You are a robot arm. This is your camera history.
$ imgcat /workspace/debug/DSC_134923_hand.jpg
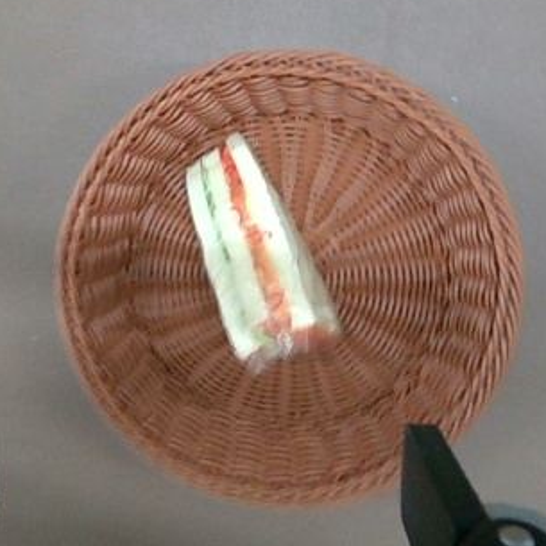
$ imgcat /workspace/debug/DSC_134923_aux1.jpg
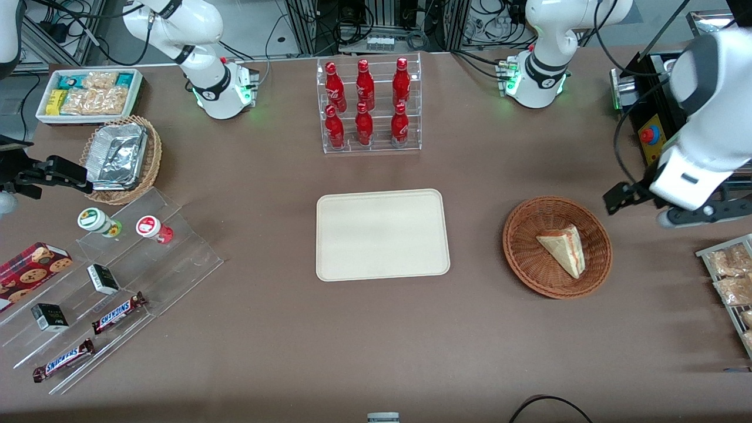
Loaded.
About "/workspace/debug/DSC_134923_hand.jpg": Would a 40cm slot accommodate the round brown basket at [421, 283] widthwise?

yes

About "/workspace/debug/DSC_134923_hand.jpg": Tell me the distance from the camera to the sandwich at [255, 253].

38.9cm

